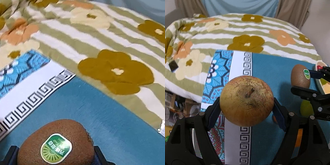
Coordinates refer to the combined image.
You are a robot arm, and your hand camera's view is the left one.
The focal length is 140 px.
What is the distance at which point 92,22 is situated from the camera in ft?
2.672

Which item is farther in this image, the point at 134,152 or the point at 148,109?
the point at 148,109

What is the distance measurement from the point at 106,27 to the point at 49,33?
1.070ft

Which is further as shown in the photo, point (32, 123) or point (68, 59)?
point (68, 59)

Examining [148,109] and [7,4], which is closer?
[148,109]

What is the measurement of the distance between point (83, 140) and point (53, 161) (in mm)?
27

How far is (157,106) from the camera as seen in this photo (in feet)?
1.504

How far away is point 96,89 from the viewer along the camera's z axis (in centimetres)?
25.1

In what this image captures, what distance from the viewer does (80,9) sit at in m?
0.906

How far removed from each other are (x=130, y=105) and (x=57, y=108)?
0.961 ft

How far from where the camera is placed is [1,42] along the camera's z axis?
0.714 meters

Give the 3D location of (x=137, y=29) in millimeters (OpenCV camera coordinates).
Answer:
(357, -350, 833)

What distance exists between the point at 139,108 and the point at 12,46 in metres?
0.646

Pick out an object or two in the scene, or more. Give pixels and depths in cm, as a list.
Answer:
- kiwi (55, 153): 8.4 cm
- blue cloth (112, 140): 18.7 cm

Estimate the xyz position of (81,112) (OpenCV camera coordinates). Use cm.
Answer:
(-0.1, 4.5, 21.5)

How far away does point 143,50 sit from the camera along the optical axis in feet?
2.171

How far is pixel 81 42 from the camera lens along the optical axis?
68.8cm

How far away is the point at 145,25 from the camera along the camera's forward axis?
864mm
